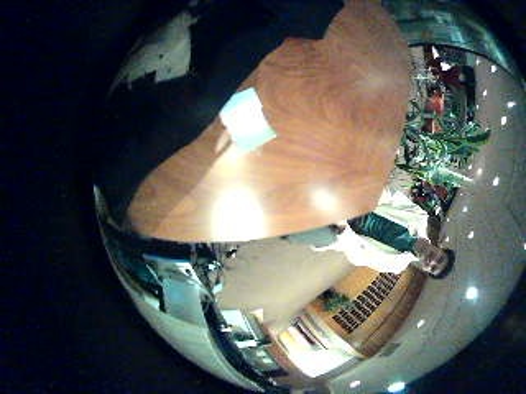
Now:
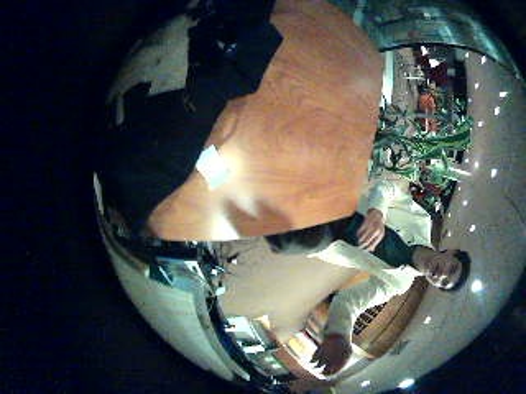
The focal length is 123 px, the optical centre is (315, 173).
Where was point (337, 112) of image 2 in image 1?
[378, 91]
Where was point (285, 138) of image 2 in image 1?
[329, 104]
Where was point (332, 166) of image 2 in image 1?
[368, 150]
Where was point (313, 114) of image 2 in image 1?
[358, 85]
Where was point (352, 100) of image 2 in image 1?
[389, 84]
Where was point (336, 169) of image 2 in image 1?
[371, 155]
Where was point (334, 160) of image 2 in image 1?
[371, 143]
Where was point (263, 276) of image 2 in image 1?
[262, 270]
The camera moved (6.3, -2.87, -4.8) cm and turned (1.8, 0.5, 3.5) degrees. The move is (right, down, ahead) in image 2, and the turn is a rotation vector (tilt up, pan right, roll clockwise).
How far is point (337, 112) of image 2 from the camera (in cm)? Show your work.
Same point in image 1: (378, 91)
Lens distortion: too large to triangulate
Depth ≈ 25.3 cm
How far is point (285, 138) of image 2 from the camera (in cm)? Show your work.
Same point in image 1: (329, 104)
Lens distortion: too large to triangulate
Depth ≈ 20.0 cm
